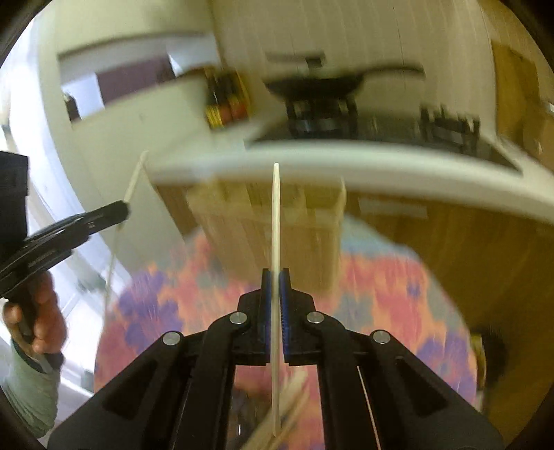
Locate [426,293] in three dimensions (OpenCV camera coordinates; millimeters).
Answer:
(213, 96, 236)

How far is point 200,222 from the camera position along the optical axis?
0.263 meters

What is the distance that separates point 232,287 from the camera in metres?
0.315

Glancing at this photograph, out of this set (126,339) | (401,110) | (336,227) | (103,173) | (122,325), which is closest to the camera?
(336,227)

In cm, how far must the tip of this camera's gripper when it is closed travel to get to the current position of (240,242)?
12.9

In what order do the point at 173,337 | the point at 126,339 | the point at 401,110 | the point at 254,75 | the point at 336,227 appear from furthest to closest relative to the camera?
the point at 254,75 > the point at 401,110 > the point at 126,339 > the point at 336,227 > the point at 173,337

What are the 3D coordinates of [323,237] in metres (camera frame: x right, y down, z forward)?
(0.046, 0.011, 0.198)

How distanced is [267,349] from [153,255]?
732 mm

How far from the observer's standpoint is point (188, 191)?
572 mm

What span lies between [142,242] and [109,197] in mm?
198

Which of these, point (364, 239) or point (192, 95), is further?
point (192, 95)

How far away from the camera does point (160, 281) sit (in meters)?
0.346

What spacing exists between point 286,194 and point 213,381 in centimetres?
23.4

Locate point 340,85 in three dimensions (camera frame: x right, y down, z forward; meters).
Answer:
(0.162, -0.351, 0.433)

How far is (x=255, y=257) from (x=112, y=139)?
1.879 ft

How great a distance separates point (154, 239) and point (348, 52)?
1030mm

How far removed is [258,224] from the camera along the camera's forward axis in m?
0.214

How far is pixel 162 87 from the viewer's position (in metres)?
0.560

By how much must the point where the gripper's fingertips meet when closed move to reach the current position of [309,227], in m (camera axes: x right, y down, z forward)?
(0.030, -0.034, 0.065)

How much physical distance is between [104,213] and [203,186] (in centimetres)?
15.5

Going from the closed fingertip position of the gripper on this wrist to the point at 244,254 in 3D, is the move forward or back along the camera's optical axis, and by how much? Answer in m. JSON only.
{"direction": "forward", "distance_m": 0.139}

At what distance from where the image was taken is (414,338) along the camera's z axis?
7.68 inches

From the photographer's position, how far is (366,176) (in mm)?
340

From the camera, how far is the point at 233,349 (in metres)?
0.064

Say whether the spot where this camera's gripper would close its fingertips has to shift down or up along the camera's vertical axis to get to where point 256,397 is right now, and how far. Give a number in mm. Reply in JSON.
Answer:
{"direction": "down", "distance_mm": 161}

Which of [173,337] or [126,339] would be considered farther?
[126,339]

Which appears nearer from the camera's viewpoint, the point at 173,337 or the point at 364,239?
the point at 173,337
